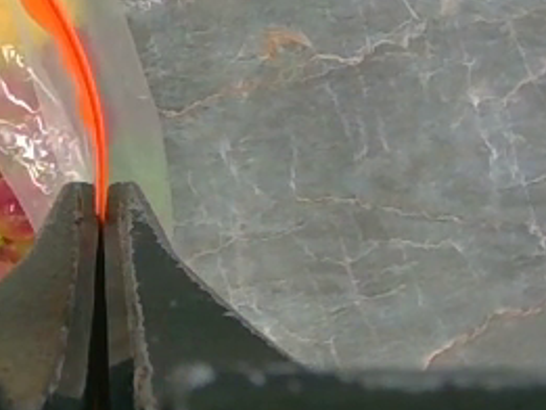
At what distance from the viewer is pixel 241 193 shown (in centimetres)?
35.4

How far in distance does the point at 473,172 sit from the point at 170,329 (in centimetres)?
29.6

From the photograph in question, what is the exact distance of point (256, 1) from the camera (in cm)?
36.3

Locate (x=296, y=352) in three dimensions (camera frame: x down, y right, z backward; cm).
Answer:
(5.4, 0.7, -35.1)

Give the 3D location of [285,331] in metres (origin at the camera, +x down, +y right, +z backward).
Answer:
(0.046, 0.003, -0.351)

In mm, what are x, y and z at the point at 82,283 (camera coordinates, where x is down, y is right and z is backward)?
(9, -21, -100)

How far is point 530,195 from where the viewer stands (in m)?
0.373

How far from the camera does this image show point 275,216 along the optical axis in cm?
35.5

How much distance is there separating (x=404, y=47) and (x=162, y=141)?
10.5 cm

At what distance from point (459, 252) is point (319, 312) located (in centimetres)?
5.9

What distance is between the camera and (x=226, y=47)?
35.9 centimetres

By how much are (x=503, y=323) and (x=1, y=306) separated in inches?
11.74

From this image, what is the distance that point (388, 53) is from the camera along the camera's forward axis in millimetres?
369

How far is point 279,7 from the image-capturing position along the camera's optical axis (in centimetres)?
36.4

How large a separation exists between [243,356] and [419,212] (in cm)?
28.9

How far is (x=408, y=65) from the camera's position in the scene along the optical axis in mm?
370

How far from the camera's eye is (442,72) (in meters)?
0.372
